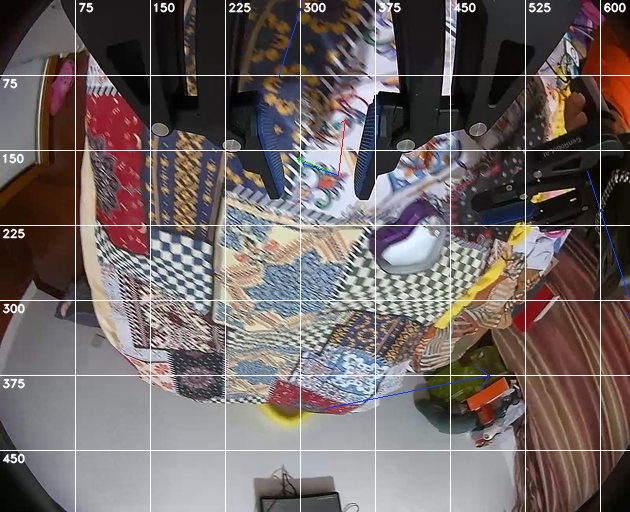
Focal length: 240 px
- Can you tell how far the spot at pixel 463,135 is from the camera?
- 7.3 inches
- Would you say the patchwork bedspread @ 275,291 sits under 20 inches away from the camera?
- yes
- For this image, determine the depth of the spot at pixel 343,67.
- 5.5 inches
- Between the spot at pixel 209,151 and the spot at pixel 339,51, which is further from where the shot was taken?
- the spot at pixel 209,151
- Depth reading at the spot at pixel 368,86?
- 6.1 inches
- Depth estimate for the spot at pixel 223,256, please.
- 10.5 inches
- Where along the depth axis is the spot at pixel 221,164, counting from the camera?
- 7.9 inches
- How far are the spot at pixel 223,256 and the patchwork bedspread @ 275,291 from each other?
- 3.5 inches
